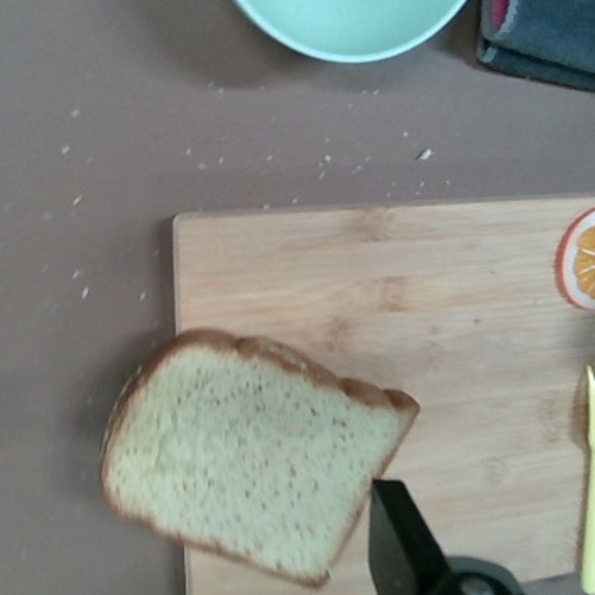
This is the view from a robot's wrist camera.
tool-frame planar end effector move to the wooden cutting board at pixel 431,300 - right 5 inches and up 1 inch
fingertips → the narrower bread slice at pixel 247,452 - 6 inches
remaining gripper advance to the wooden cutting board at pixel 431,300 - 7 inches
